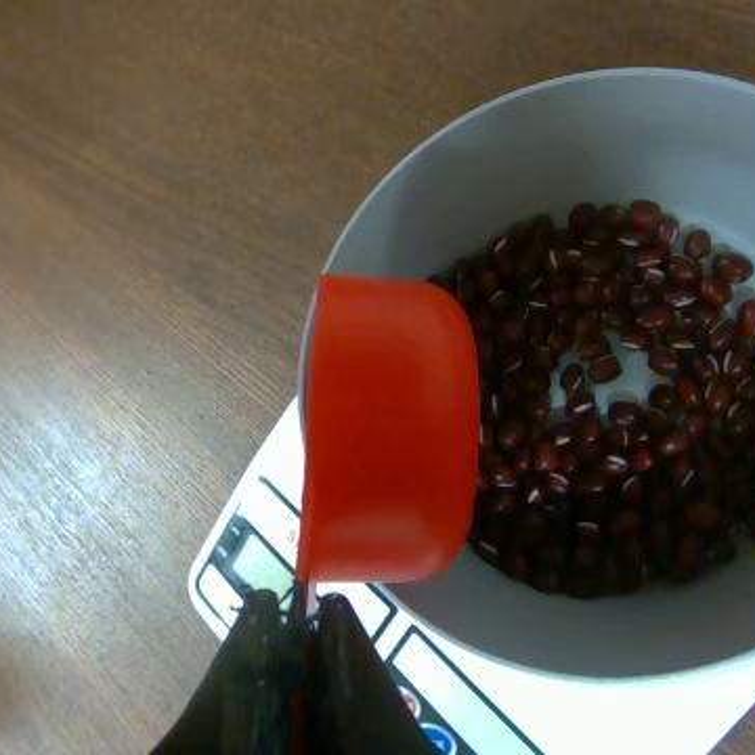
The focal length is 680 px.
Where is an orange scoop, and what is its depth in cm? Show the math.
Pixel: (391, 370)
Edge pixels: (383, 580), (399, 282)
Size in the image = sqrt((399 - 383)^2 + (580 - 282)^2) = 298 px
Physical size: about 5.0 cm
Depth = focal length * physical size / size in the image = 680 * 5.0 / 298 = 11.4 cm
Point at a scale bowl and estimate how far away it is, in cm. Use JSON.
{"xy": [680, 137], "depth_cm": 14.0}
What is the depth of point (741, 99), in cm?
12.4
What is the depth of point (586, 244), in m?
0.170
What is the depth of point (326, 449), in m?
0.107
